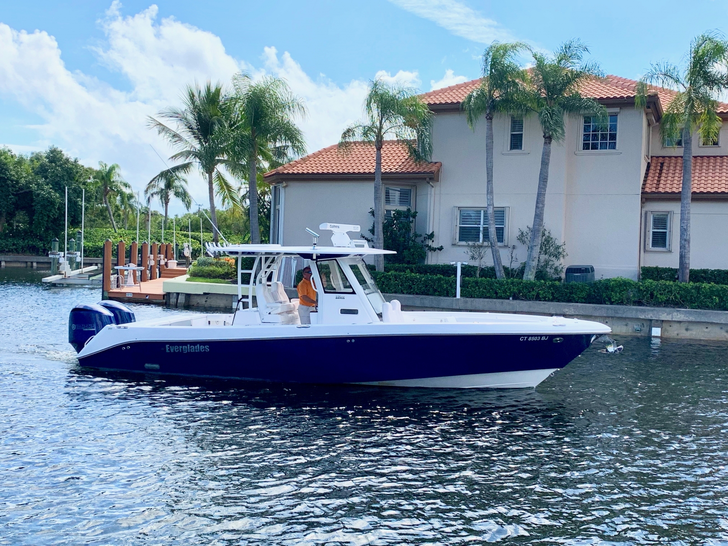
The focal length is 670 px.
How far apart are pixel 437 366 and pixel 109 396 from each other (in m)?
5.53

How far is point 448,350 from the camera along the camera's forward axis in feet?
36.4

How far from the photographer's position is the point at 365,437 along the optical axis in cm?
934

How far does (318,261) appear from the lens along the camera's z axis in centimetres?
1170

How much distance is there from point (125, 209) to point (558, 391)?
194 feet

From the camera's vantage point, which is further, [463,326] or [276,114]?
[276,114]

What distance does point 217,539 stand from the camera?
6.31 meters

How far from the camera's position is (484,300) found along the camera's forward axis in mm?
20734

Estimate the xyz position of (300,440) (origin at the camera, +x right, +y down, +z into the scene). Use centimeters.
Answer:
(-88, 230, 914)

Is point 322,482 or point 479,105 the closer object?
point 322,482

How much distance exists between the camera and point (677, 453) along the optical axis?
29.5ft

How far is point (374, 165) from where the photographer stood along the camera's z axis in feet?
85.9

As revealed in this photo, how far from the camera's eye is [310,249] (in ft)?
38.0

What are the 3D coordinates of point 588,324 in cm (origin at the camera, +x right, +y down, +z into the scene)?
(377, 86, 1121)

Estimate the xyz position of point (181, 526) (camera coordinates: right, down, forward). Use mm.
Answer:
(-1790, 2491, 6543)

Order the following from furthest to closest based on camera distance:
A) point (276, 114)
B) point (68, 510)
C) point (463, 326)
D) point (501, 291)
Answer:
point (276, 114) → point (501, 291) → point (463, 326) → point (68, 510)

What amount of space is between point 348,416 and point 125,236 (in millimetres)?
47154

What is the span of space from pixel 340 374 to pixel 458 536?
5.25 metres

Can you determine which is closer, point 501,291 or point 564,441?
point 564,441

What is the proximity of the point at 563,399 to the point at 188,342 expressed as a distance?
6.68m

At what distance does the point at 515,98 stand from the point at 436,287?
6.69 meters

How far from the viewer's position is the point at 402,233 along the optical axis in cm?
2495

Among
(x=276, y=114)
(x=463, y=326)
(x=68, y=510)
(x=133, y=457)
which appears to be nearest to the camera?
(x=68, y=510)
